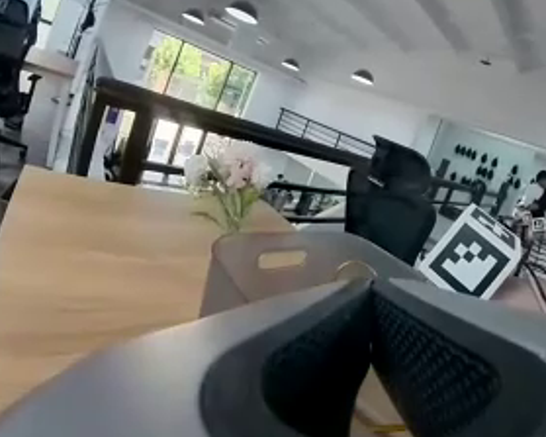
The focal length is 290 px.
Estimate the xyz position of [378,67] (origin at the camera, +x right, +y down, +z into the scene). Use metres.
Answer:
(2.259, -3.335, 5.673)

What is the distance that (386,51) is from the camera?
550.8cm

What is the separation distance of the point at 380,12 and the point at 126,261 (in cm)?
600.2

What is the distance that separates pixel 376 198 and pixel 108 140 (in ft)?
26.791

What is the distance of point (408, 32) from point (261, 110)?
12.353 ft

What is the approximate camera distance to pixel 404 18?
433.0 centimetres

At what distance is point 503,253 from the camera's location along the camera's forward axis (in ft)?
0.656

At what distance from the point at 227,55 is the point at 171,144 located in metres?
3.064

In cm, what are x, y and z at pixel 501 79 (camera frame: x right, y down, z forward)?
(417.9, -244.1, 392.9)

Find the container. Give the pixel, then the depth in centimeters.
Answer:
[259, 261], 38.6 centimeters

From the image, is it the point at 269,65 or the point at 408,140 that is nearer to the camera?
the point at 408,140

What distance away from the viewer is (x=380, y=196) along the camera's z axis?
111.2 cm

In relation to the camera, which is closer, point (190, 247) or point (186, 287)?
point (186, 287)

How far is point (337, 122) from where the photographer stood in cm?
585.1

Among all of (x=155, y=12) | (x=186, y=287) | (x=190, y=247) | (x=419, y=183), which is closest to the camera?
(x=186, y=287)

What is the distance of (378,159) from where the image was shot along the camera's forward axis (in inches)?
42.42

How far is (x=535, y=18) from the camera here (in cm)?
232.4

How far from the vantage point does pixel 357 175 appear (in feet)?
4.100
